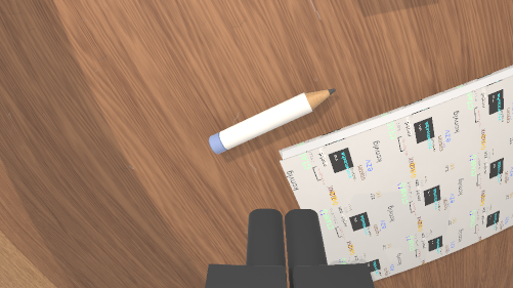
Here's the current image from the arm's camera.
Fingertips: closer than 37 centimeters to the book @ (x=435, y=169)? Return a boolean. True
How much should the claw move across and up or down to aim at the surface at (x=187, y=14)? I'd say 5.4 centimeters left and 6.5 centimeters up.
how far do I still have to push forward to be even with the marker @ (x=267, y=120) Around 9.3 centimeters to go.
